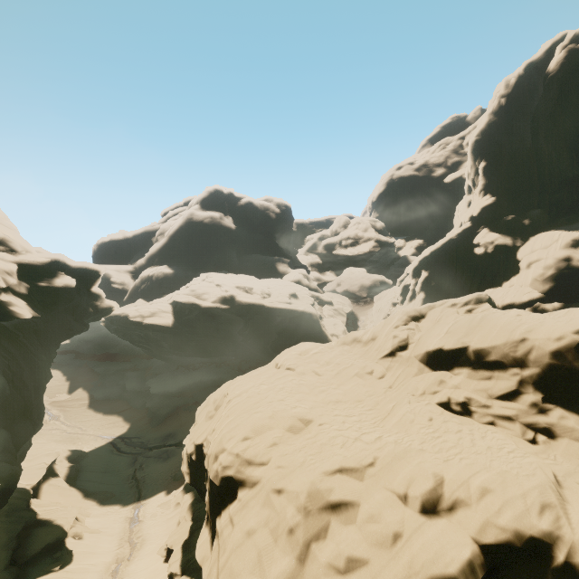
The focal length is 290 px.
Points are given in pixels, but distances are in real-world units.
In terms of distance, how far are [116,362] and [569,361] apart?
215ft

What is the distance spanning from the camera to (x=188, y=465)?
18.5 meters

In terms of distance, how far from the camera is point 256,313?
46938 mm

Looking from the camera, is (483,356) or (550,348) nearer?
(550,348)

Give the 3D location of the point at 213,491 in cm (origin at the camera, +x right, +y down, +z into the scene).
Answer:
(-342, 905, 1295)

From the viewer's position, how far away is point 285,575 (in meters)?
8.93

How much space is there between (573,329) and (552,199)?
37774mm

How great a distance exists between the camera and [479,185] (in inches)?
1785

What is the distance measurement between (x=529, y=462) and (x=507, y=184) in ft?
150

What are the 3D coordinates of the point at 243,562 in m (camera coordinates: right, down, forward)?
(-1.48, 8.86, 9.41)

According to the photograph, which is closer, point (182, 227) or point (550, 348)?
point (550, 348)

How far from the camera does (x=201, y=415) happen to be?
21453 mm

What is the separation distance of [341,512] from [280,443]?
3784mm

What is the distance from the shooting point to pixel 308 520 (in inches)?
391

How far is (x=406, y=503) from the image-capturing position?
391 inches

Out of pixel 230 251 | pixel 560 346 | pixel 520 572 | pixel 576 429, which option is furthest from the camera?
pixel 230 251

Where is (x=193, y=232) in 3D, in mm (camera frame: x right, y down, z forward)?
(-25980, -15491, 78062)

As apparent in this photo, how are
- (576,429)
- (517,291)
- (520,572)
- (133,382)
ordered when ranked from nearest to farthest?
(520,572) → (576,429) → (517,291) → (133,382)

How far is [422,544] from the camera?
883 cm

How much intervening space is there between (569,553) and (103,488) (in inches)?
1417

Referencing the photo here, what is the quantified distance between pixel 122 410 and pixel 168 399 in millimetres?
7365

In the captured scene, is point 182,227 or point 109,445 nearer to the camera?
point 109,445

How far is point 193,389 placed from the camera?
152 ft
